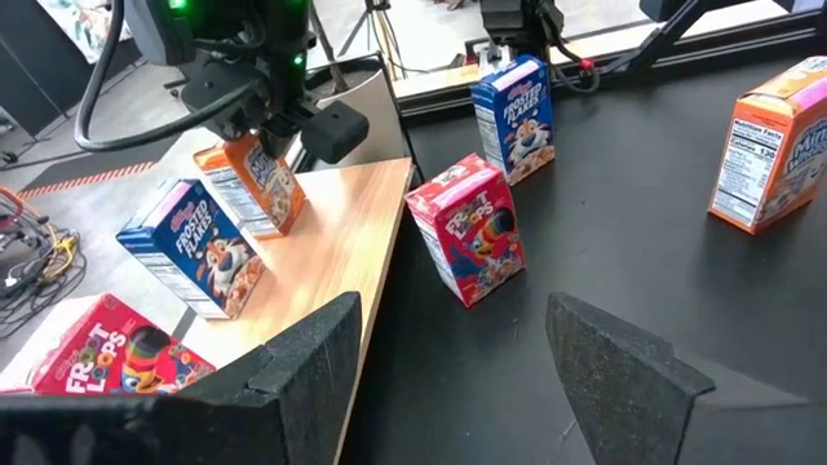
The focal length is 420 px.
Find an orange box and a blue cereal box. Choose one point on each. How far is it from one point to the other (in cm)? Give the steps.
Orange box: pixel (770, 172), depth ~ 31.5 cm
Blue cereal box: pixel (509, 94), depth ~ 42.7 cm
Offset across the image ~ 19.9 cm
Depth offset = 42.7 - 31.5 = 11.2 cm
Distance = sqrt(offset across the image**2 + depth offset**2) = sqrt(19.9**2 + 11.2**2) = 22.8 cm
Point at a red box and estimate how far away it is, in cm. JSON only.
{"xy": [460, 206], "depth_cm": 32.6}
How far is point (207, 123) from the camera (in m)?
0.339
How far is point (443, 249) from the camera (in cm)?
34.1
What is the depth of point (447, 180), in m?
0.336
